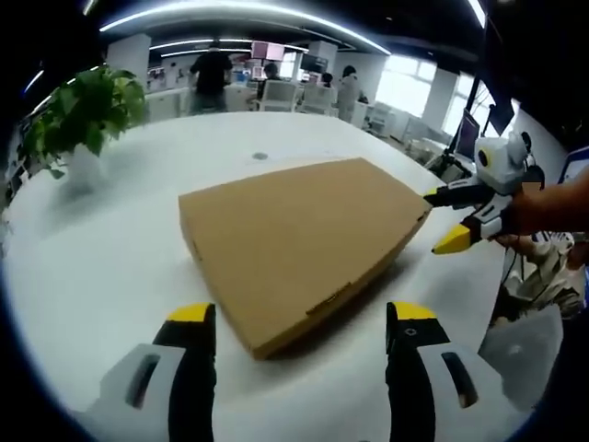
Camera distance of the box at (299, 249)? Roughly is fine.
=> roughly 145 mm
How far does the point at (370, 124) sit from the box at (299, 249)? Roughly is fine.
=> roughly 4954 mm
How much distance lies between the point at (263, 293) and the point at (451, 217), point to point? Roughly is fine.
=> roughly 563 mm
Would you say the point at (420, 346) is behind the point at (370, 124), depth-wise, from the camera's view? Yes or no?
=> no
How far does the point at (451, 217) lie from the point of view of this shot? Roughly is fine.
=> roughly 440 mm
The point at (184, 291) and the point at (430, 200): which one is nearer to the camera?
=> the point at (184, 291)
